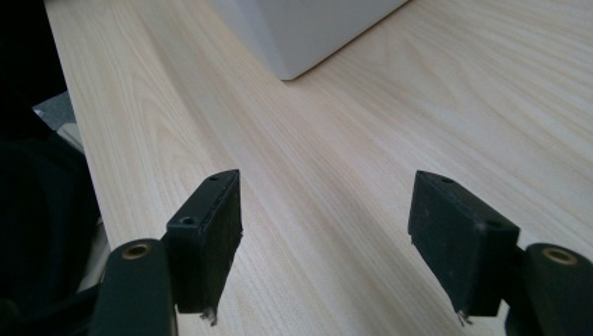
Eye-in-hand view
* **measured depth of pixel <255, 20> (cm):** 17.7
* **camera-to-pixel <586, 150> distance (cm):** 15.5
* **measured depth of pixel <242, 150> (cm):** 21.6
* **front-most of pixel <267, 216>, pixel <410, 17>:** pixel <267, 216>
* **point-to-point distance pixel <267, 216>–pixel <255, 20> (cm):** 11.7
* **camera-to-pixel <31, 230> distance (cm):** 28.3
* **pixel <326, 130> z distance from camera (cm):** 20.4
